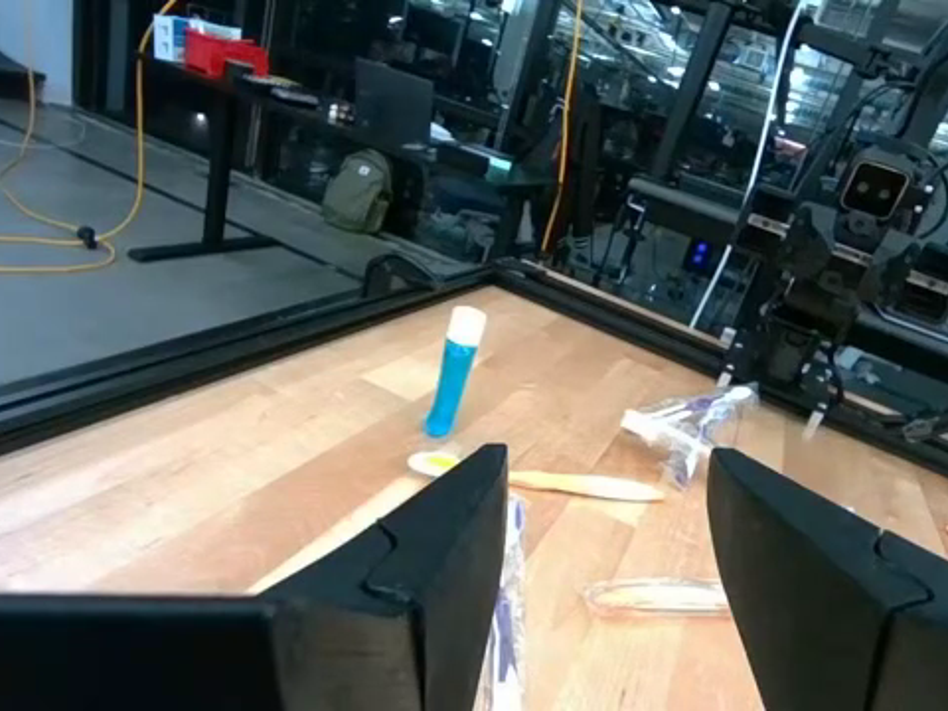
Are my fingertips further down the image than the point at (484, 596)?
no

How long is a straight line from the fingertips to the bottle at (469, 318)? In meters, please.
0.329

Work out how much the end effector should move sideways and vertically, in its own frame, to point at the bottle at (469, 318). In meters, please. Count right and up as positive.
[-0.064, -0.063]

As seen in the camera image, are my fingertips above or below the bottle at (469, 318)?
below

